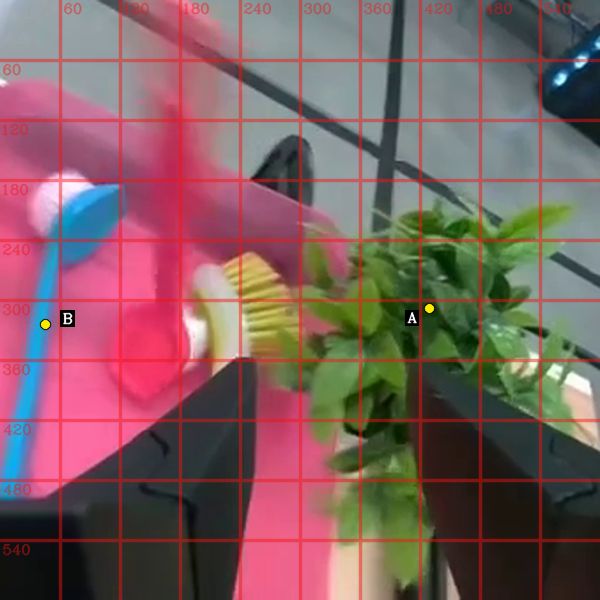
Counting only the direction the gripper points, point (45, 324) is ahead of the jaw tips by 0.150 m.
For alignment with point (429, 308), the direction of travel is right.
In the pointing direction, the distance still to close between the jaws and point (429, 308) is 0.122 m.
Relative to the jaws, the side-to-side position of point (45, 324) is 0.120 m to the left.
